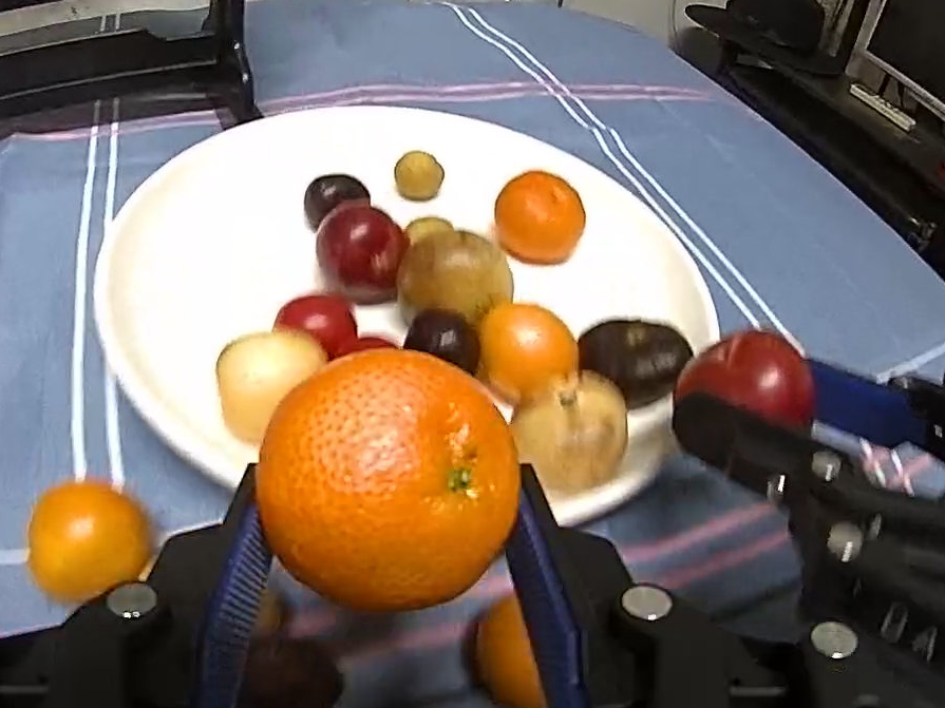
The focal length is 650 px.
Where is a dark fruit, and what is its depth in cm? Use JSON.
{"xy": [448, 336], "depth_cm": 22.4}
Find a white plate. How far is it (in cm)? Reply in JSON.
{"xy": [207, 250], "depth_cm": 28.0}
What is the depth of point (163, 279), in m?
0.258
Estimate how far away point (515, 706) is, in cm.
15.2
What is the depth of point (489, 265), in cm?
23.8
